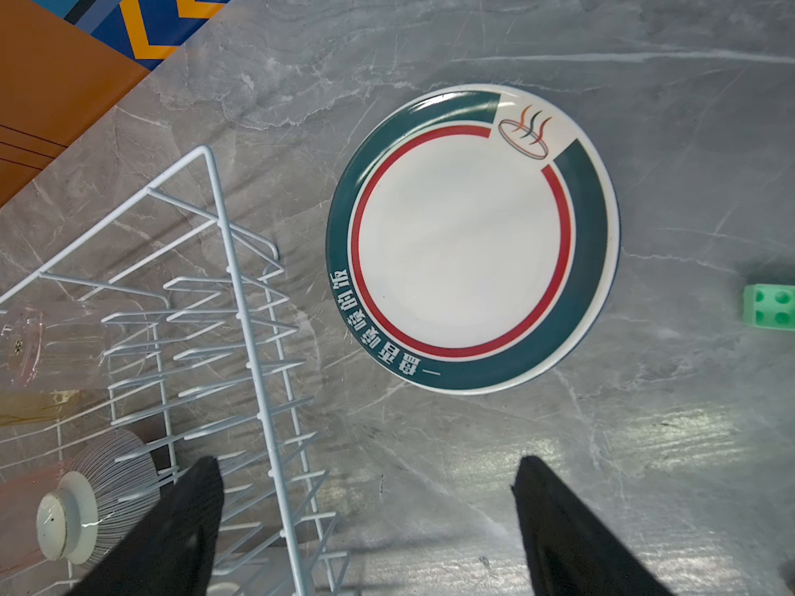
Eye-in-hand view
Input: If the dish rack seen at column 207, row 338 were pushed a little toward the left edge of the frame, would it get farther from the centre?
Output: yes
Input: For someone looking through this camera's viewfinder, is the green block seen at column 776, row 299 on their right or left?
Output: right
